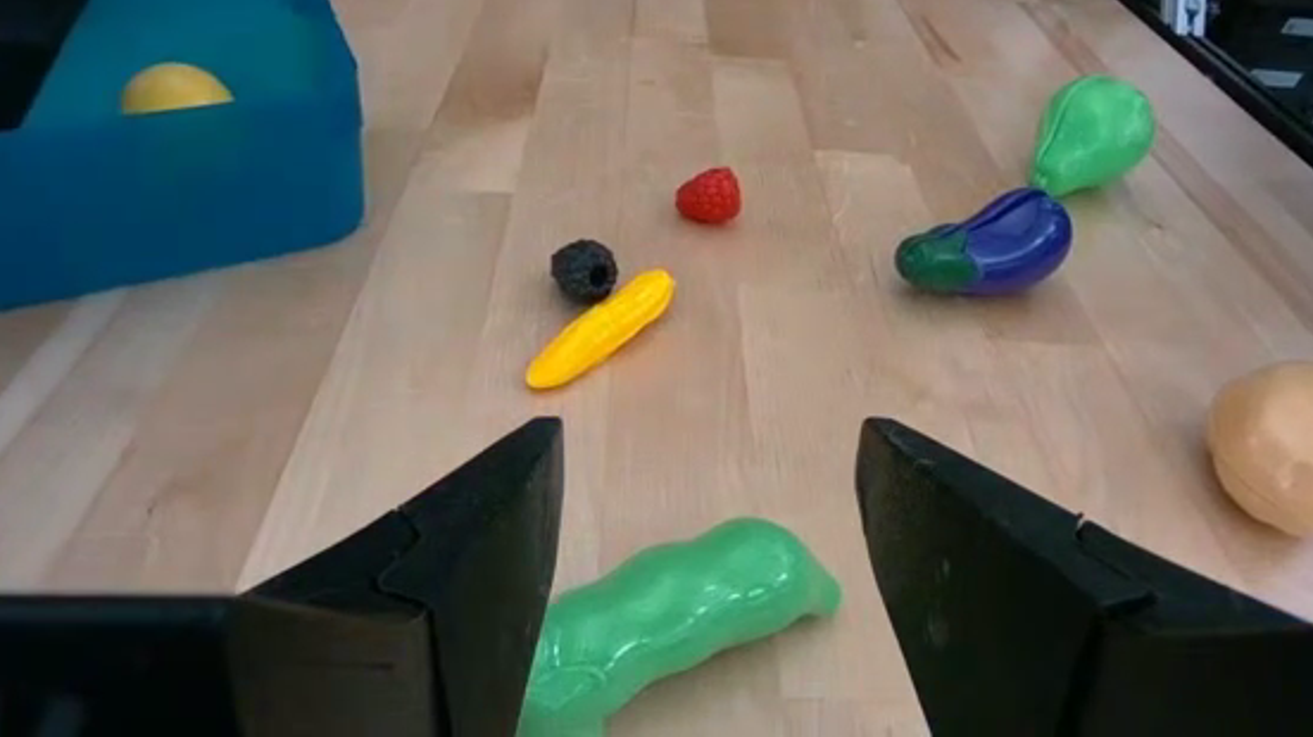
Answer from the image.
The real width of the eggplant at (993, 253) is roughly 3.2 centimetres.
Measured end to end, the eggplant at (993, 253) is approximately 6.6 centimetres.
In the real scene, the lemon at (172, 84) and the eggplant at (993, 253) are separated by 32.1 centimetres, point to point.
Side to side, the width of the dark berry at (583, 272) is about 2.3 centimetres.
